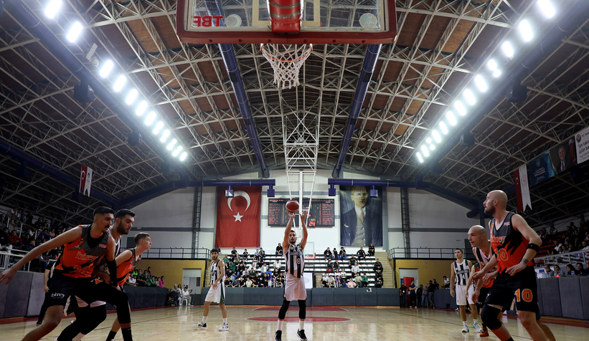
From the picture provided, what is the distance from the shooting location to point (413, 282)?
85.8 feet

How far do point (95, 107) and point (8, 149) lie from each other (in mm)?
4180

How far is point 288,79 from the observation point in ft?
49.8

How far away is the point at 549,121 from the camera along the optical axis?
18.9m

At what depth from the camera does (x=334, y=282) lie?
25125 mm

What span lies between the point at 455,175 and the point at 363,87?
14906mm

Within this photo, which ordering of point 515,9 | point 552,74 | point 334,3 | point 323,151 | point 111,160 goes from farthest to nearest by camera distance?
point 323,151 → point 111,160 → point 552,74 → point 515,9 → point 334,3

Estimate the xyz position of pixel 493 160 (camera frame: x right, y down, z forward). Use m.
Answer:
(12.13, -0.63, 24.91)

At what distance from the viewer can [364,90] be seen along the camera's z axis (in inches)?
707

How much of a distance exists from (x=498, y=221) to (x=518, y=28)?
37.7 feet

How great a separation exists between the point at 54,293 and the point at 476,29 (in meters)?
15.5

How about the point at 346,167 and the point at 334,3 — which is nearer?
the point at 334,3

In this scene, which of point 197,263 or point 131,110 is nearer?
point 131,110

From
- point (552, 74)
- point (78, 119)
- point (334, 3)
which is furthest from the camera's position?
point (78, 119)

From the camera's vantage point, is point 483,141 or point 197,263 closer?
point 483,141

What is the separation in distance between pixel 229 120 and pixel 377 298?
1373 centimetres

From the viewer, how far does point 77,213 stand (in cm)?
3028

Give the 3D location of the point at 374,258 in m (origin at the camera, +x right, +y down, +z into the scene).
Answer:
(5.72, 6.31, 29.16)

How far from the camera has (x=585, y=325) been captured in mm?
10945

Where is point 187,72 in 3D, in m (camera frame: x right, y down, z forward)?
(-5.10, -4.67, 19.53)

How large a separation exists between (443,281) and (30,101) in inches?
1056

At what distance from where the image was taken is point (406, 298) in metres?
26.0

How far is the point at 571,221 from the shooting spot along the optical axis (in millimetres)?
26547
